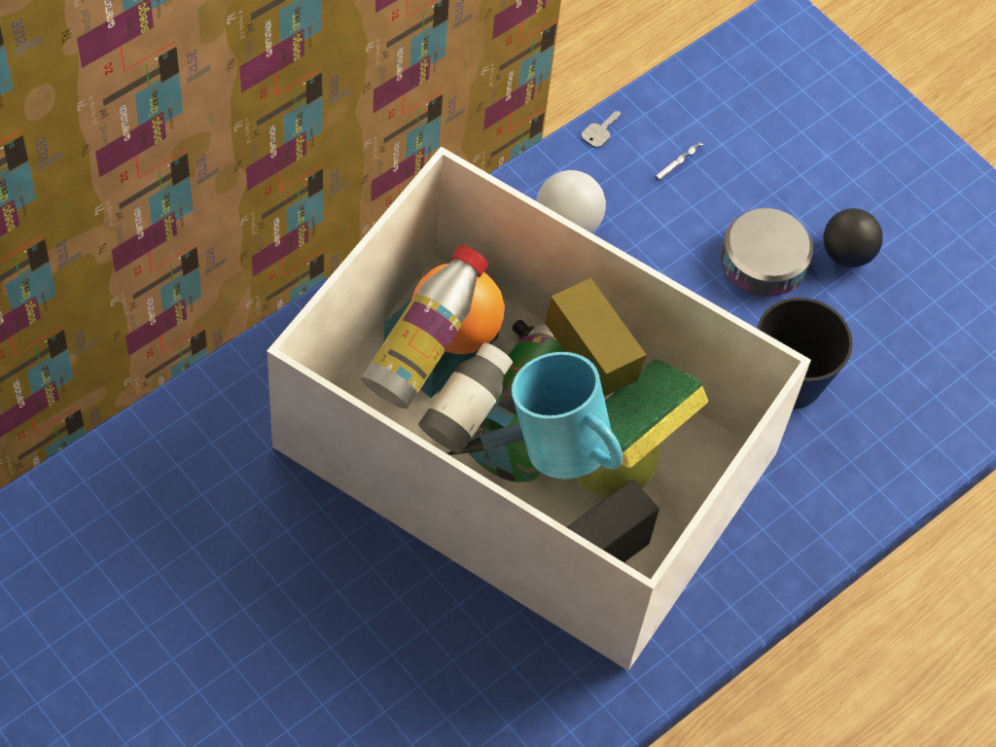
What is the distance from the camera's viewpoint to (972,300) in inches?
82.31

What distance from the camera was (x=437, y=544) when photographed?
1910 mm

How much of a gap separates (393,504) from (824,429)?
1.355 feet

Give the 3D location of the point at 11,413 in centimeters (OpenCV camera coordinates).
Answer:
(-56.8, 4.7, 252.8)

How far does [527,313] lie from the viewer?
6.716ft

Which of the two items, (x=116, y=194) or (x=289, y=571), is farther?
(x=116, y=194)

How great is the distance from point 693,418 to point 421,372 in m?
0.303

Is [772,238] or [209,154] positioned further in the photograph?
[209,154]

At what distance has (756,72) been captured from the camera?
7.264 feet

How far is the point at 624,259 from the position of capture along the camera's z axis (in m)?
1.885

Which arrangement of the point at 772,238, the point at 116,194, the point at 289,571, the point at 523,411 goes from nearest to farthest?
the point at 523,411 < the point at 289,571 < the point at 772,238 < the point at 116,194

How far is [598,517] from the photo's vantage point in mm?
1862

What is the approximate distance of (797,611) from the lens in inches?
75.32

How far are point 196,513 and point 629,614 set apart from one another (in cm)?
40.7

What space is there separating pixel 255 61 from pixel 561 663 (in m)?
0.813

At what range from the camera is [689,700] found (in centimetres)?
186.4

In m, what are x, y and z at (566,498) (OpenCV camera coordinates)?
(0.062, 0.112, 1.951)

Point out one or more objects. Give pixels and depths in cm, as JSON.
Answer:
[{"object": "box", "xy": [620, 522], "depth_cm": 186.1}, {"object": "sponge", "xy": [652, 409], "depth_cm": 185.2}]
